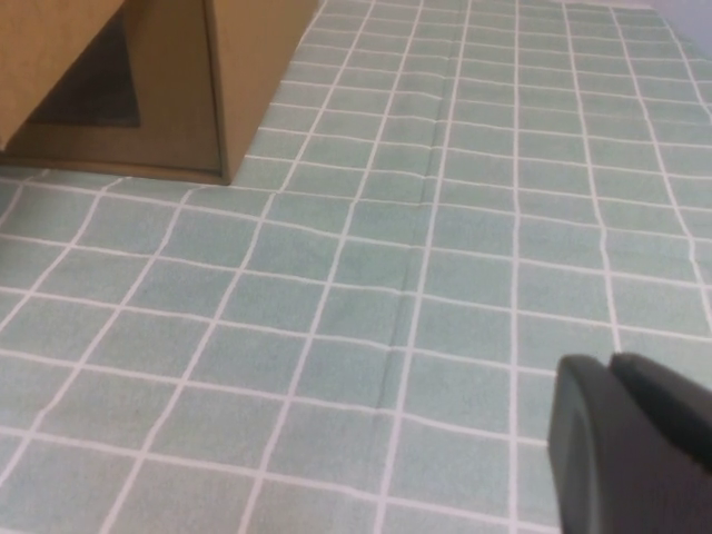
larger camera distance the point at (616, 298) or the point at (339, 203):
The point at (339, 203).
Distance (the point at (389, 503), the point at (337, 215)):
187 millimetres.
estimated depth of the point at (503, 215):
394 millimetres.
larger camera distance the point at (389, 503) or the point at (682, 29):
The point at (682, 29).
the point at (343, 32) or the point at (337, 215) farther away:
The point at (343, 32).
range the point at (503, 215) to the point at (616, 298):
85 millimetres.
